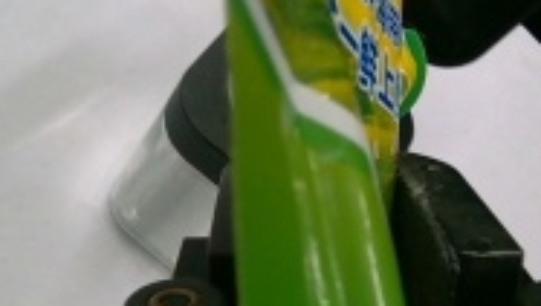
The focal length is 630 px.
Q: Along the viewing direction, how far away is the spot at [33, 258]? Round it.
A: 9 in
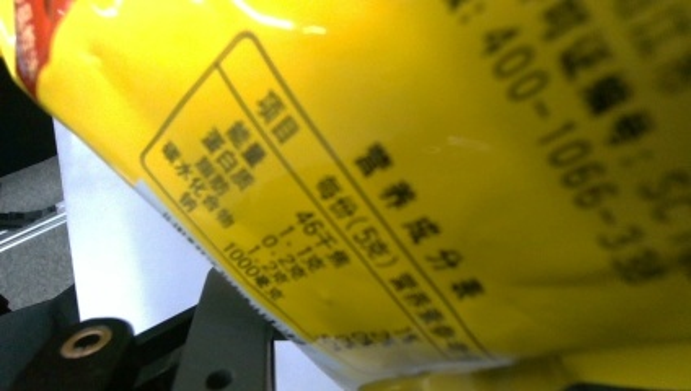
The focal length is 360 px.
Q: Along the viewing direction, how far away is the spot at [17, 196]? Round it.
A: 42 in
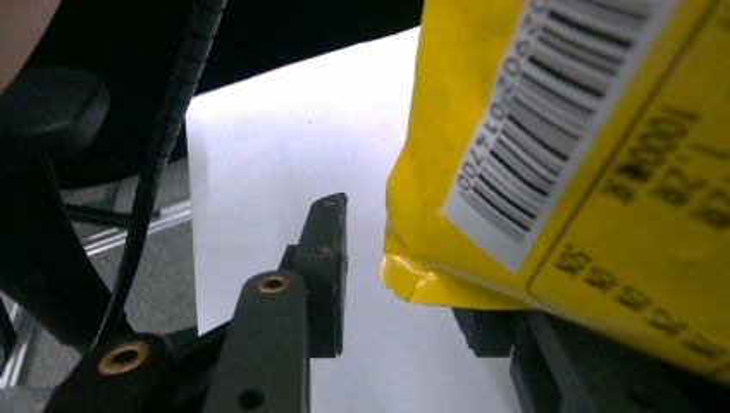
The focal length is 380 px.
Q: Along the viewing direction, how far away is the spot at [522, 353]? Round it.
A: 3 in
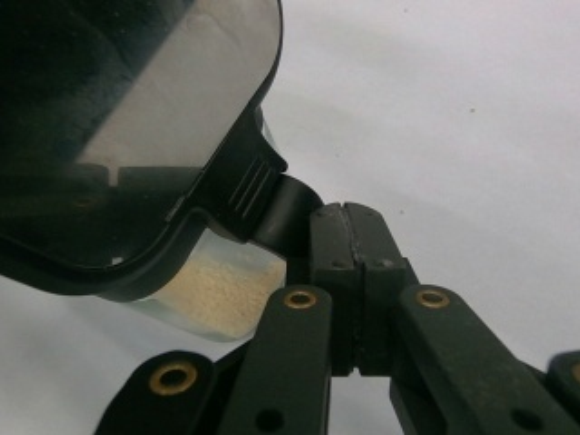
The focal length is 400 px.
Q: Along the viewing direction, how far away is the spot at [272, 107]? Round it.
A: 8 in
